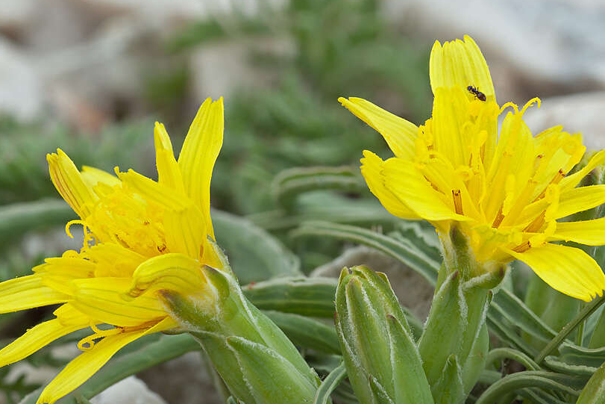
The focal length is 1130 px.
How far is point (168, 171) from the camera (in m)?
0.128
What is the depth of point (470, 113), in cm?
12.6
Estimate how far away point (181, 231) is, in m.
0.124
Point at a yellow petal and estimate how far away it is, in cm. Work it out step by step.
Position in the image: (203, 155)
Opposite edges: (207, 233), (209, 98)
Apparent size = √((209 - 207)² + (233 - 98)²) = 135 px
Physical size ≈ 1.6 cm
Depth = focal length · physical size / apparent size = 1130 · 1.6 / 135 = 13.4 cm
